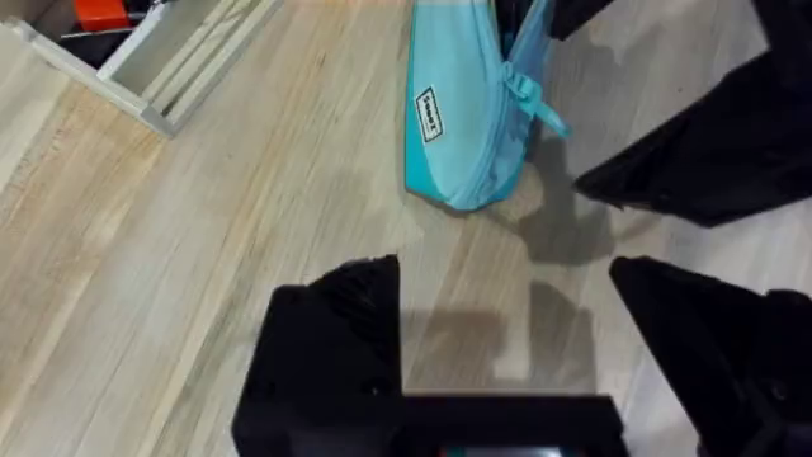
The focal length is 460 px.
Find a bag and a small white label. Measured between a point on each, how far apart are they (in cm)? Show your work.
Bag: pixel (475, 105), depth ≈ 26.1 cm
Small white label: pixel (426, 100), depth ≈ 30.0 cm
Difference in the image plane ≈ 2.9 cm
Depth difference = 30.0 − 26.1 = 3.9 cm
Total distance = √(difference in the image plane² + depth difference²) = √(2.9² + 3.9²) = 4.9 cm
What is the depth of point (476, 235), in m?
0.327
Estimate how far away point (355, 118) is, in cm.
34.6
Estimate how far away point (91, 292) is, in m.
0.317
